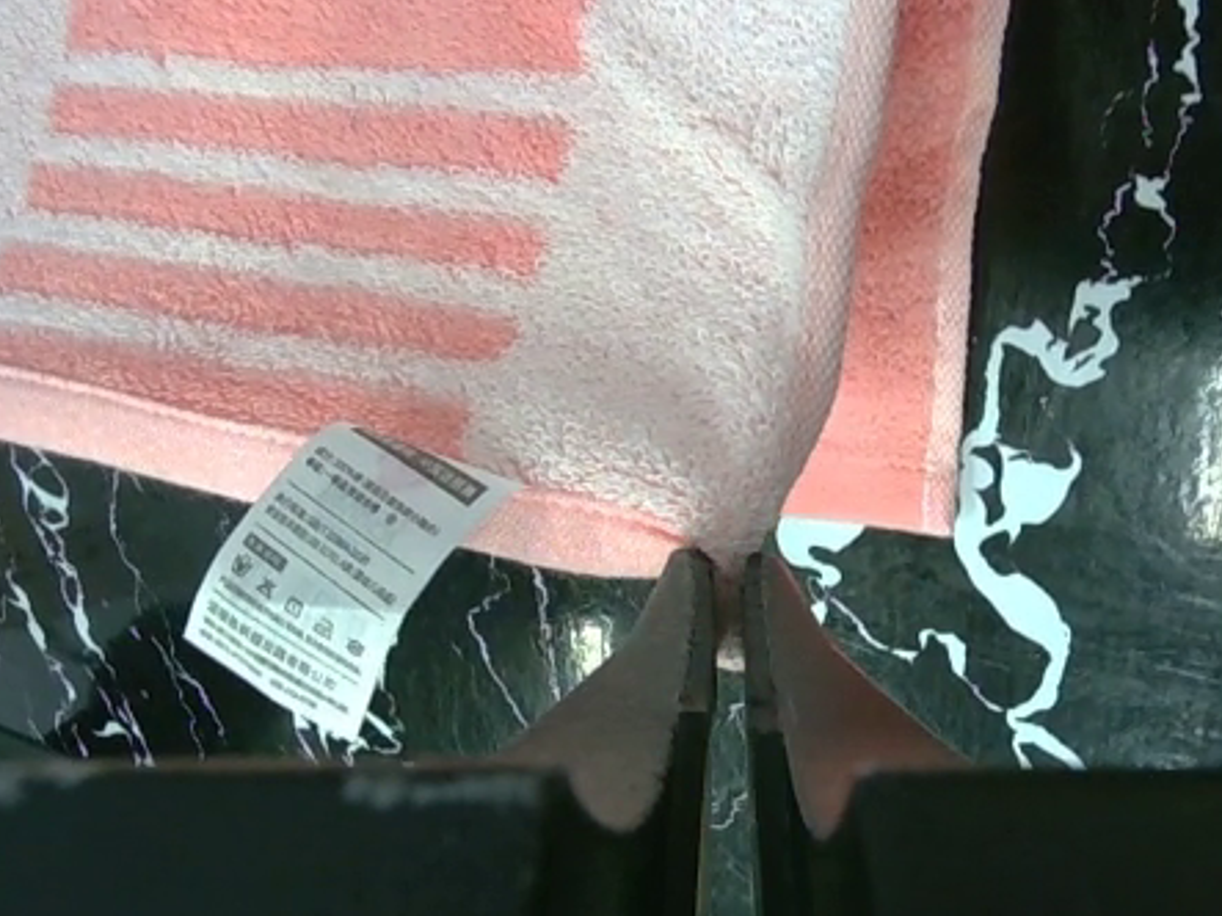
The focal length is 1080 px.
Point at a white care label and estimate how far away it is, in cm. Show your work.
Location: (313, 583)
Edges: (257, 503), (413, 603)
Apparent span = √((413 - 257)² + (603 - 503)²) = 185 px
Real span ≈ 3.1 cm
Depth = focal length × real span / apparent span = 1080 × 3.1 / 185 = 18.1 cm
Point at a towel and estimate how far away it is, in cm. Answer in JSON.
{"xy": [517, 120], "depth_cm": 19.1}
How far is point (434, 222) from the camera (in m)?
0.196
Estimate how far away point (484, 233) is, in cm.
19.1
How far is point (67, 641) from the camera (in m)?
0.403
